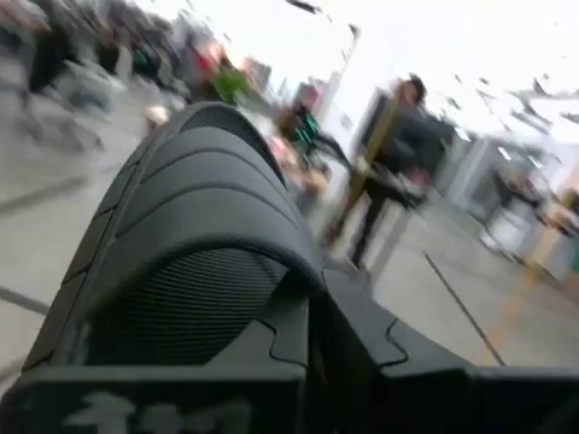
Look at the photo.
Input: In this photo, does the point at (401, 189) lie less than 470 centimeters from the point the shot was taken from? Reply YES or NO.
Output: YES
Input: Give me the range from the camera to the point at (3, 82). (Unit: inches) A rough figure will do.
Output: 132 inches, roughly.
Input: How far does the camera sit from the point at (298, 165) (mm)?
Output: 2655 millimeters or so.
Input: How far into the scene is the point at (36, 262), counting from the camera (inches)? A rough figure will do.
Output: The camera is 78 inches from the point at (36, 262).
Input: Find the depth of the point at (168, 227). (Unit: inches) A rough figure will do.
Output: Approximately 4 inches.
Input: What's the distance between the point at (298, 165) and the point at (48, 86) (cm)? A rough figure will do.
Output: ~237 centimeters
